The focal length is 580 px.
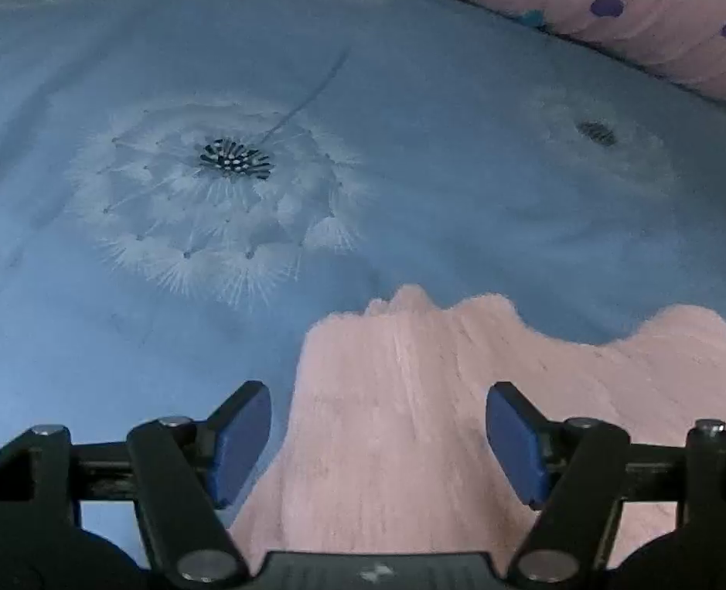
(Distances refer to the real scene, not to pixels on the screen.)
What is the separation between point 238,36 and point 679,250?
40.6cm

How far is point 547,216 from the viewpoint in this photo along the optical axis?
15.29 inches

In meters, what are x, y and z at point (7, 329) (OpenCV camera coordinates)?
(-0.162, 0.018, 0.229)

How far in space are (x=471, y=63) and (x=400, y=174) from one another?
0.780 feet

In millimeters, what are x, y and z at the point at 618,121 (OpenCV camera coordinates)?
(273, -183, 556)

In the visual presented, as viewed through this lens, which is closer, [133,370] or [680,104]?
[133,370]

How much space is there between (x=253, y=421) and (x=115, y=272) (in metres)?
0.174

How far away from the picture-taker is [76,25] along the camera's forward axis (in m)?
0.412

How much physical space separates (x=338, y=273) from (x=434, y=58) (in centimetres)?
31.6

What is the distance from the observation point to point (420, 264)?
12.66 inches

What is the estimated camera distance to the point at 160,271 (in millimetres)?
273

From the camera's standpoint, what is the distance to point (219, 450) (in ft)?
0.346

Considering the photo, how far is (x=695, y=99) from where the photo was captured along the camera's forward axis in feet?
2.242

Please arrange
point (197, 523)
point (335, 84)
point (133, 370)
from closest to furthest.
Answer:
point (197, 523) → point (133, 370) → point (335, 84)

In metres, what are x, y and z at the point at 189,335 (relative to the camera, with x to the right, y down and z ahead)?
(-0.078, 0.019, 0.254)

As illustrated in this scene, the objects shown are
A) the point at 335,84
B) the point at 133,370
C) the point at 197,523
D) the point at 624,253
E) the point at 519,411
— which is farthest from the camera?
the point at 335,84

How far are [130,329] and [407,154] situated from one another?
22.9cm

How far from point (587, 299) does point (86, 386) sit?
28.1cm

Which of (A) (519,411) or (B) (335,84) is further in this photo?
(B) (335,84)

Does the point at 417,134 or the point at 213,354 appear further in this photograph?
the point at 417,134

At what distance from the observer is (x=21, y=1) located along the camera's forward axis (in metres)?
0.422

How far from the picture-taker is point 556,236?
1.230 ft

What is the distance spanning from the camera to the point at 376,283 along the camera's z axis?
0.997 ft
